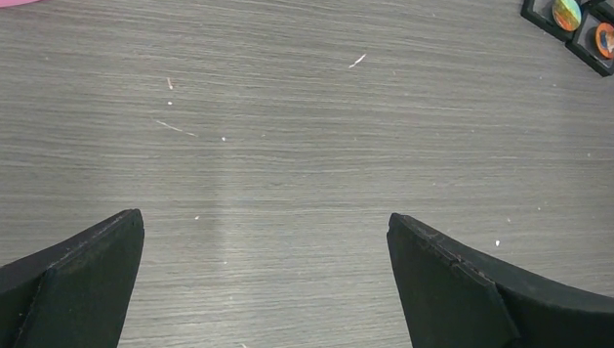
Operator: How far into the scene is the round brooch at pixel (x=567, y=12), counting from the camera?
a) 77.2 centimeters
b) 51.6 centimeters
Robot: b
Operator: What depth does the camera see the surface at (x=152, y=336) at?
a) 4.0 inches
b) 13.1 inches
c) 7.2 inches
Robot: b
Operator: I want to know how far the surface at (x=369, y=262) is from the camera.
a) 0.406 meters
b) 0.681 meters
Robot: a
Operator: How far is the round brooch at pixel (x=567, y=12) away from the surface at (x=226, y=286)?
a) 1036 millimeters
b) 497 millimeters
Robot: b
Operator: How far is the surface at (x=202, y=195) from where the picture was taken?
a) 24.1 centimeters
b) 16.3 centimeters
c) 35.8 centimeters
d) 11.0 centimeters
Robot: c
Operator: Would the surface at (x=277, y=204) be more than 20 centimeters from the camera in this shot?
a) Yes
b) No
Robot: a
